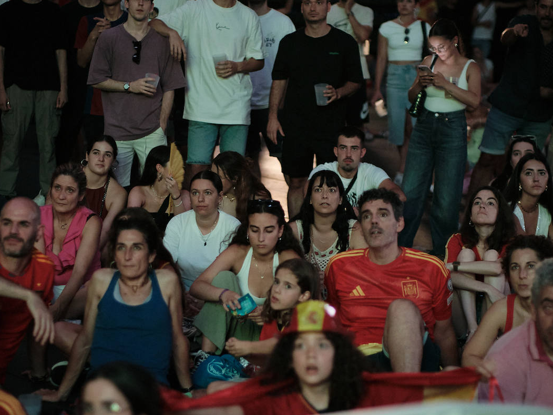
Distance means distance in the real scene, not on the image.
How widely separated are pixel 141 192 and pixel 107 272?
3.61 m

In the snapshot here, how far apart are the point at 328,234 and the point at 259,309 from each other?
1.73 meters

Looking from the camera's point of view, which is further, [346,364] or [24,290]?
[24,290]

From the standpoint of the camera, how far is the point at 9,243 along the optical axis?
7.75 metres

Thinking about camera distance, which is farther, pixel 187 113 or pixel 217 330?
pixel 187 113

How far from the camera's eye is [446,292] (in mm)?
8774

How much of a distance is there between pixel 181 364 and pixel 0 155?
312 inches

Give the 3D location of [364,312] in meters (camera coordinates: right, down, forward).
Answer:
(0.48, 0.57, 8.72)

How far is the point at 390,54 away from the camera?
17.6 meters

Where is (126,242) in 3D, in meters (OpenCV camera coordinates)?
(-0.76, 0.18, 8.11)

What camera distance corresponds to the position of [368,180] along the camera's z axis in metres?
11.8

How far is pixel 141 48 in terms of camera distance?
12.7 m

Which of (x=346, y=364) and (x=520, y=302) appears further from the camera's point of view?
(x=520, y=302)

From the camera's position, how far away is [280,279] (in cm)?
832

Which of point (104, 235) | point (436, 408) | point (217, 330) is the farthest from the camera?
point (104, 235)

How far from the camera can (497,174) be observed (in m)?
15.3

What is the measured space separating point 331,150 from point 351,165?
1.51 meters

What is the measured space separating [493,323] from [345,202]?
325 centimetres

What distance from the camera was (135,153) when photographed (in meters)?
13.1

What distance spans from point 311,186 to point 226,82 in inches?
99.9

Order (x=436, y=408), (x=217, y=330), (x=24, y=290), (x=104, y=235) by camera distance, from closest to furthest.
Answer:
1. (x=436, y=408)
2. (x=24, y=290)
3. (x=217, y=330)
4. (x=104, y=235)

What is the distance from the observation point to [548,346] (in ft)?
20.8

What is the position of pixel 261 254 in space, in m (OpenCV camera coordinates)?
(-0.09, 0.28, 9.55)
